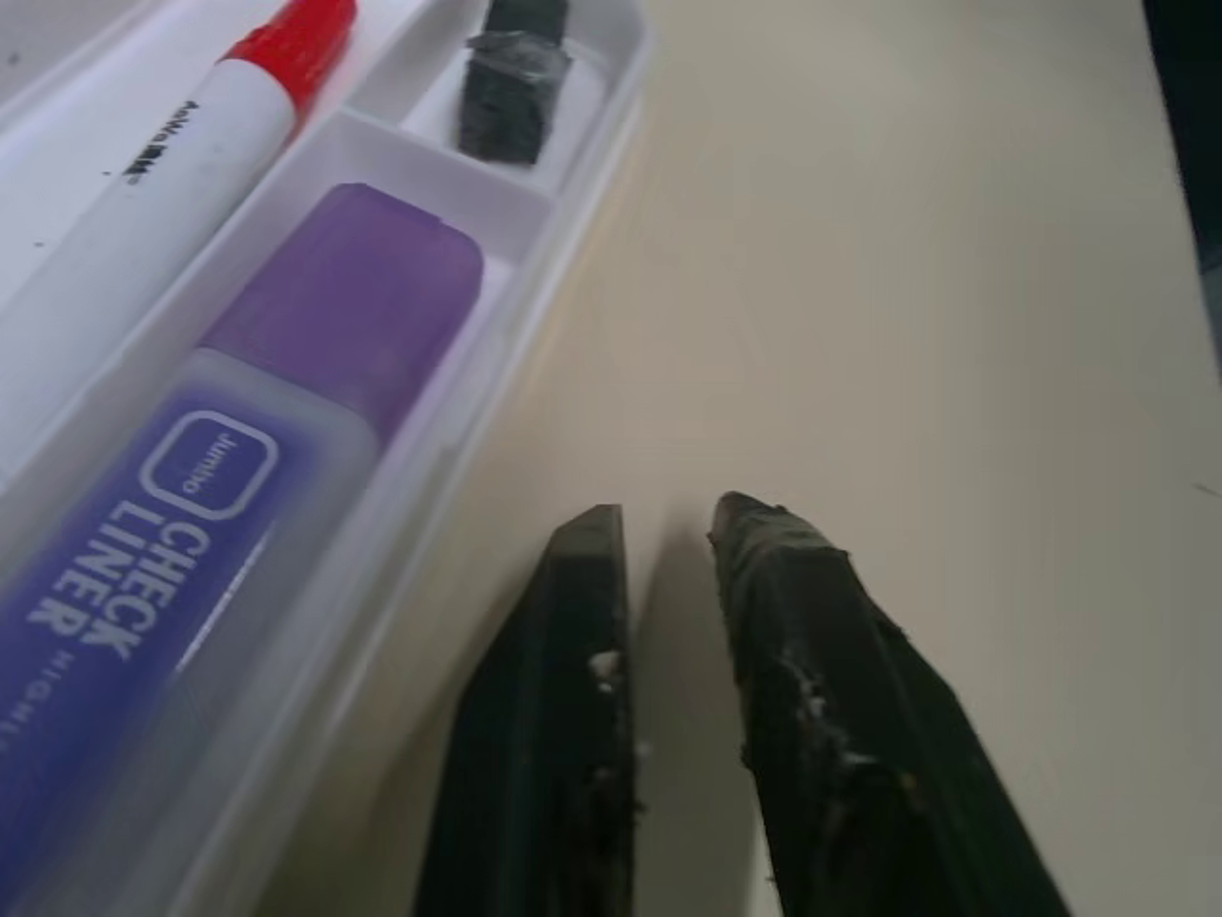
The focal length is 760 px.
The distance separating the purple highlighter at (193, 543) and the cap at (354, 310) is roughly 3.7 cm.
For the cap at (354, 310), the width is 2.6 cm.
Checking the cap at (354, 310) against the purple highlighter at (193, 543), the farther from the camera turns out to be the cap.
